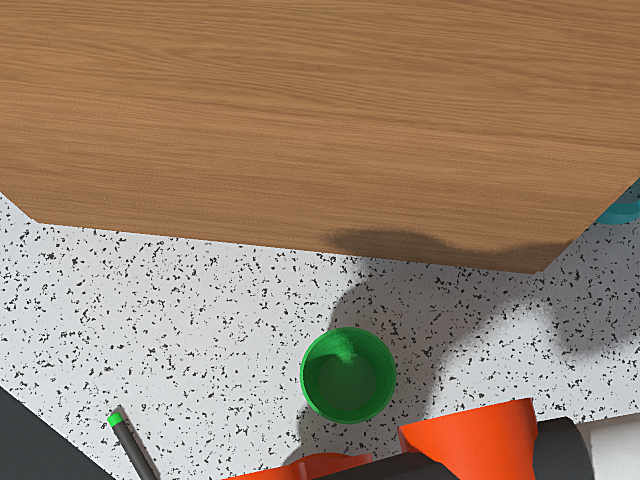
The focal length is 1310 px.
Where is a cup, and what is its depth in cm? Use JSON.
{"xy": [348, 375], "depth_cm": 124.6}
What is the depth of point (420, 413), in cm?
124.3
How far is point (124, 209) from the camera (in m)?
1.161
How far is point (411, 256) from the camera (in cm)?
124.0
